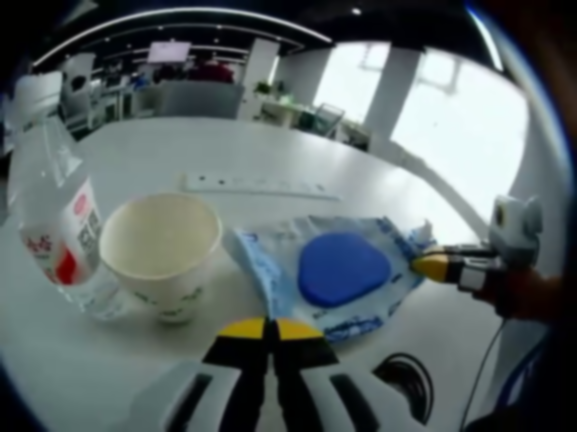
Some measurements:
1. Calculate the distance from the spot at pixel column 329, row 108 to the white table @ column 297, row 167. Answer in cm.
Approx. 278.5 centimeters
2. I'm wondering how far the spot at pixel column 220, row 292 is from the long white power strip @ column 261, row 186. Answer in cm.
Approx. 20.7 centimeters
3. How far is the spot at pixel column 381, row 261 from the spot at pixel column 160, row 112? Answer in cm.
Approx. 107.1 centimeters
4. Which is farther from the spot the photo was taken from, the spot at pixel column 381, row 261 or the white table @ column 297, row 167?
The white table @ column 297, row 167
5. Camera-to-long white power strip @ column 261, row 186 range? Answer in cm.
Approx. 32.5 centimeters
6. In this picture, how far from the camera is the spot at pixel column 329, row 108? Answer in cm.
Approx. 248.6 centimeters
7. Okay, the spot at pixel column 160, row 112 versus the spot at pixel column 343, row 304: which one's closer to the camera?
The spot at pixel column 343, row 304
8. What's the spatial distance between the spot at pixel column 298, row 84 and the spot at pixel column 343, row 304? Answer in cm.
Approx. 504.5 centimeters
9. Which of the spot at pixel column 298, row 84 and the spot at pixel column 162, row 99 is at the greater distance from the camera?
The spot at pixel column 298, row 84
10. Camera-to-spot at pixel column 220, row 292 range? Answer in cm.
Approx. 16.6 centimeters
